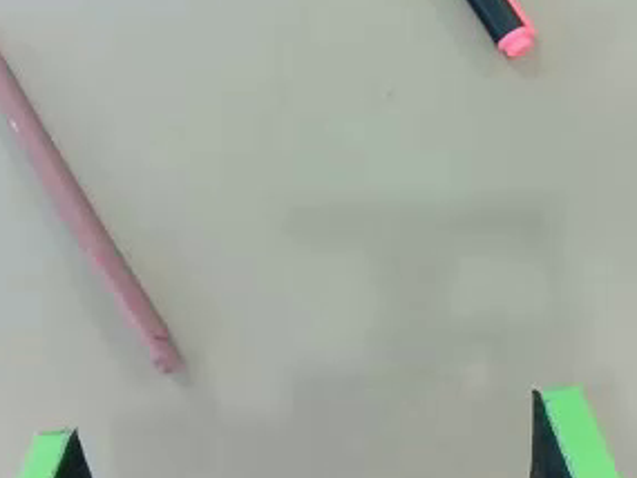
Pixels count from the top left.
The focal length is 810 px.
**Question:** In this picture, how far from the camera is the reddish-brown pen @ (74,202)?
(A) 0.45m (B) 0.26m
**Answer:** B

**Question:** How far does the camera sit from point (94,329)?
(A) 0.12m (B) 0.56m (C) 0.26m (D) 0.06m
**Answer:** C

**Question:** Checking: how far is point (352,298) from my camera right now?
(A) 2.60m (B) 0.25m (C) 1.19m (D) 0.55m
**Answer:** B

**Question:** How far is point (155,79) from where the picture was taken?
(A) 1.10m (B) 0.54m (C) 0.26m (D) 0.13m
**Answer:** C

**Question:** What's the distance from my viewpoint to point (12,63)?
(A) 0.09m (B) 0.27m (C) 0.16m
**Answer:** B

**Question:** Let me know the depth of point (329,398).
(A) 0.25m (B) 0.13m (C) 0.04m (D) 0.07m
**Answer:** A

